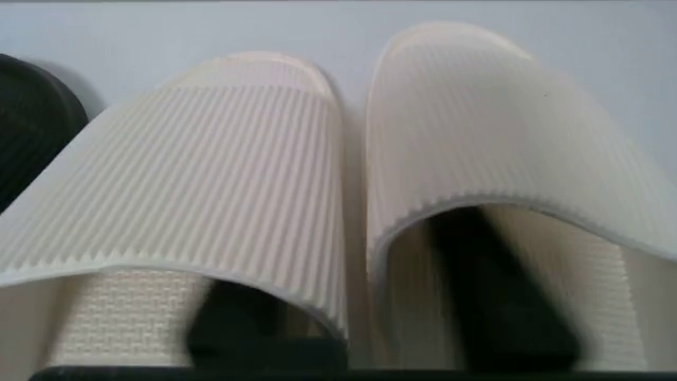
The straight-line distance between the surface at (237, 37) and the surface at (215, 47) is 14 mm.
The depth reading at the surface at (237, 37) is 203 mm.
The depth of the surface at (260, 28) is 200 mm.
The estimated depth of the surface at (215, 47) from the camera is 201 mm.
